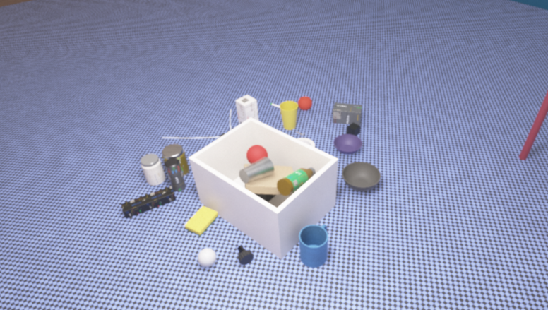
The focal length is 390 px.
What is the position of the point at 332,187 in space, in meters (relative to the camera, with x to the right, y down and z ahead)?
(0.199, 0.111, 1.335)

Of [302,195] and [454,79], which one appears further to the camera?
[454,79]

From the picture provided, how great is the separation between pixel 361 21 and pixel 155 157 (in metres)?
1.859

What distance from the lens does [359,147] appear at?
5.329 feet

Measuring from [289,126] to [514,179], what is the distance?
36.31 inches

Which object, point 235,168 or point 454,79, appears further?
point 454,79

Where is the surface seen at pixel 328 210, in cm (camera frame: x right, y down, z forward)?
(19.5, 19.9, 139.2)

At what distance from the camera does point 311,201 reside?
49.46 inches

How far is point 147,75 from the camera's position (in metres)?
2.283

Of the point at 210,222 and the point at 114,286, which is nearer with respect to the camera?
the point at 114,286

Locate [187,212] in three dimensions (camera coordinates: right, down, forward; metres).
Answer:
(-0.316, 0.209, 1.440)

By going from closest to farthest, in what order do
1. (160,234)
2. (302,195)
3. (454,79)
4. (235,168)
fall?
(302,195), (160,234), (235,168), (454,79)

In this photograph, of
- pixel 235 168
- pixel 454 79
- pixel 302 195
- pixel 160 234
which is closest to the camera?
pixel 302 195

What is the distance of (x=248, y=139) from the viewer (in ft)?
4.974

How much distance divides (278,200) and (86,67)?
5.453 ft

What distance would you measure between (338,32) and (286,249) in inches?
70.24

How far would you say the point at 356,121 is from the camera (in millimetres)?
1771

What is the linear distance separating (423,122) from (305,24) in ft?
4.316

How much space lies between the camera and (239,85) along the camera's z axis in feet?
6.992

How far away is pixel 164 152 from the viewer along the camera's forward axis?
1533mm

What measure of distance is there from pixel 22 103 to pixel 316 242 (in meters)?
1.796

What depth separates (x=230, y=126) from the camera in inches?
72.32

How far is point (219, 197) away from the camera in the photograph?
133.1 centimetres
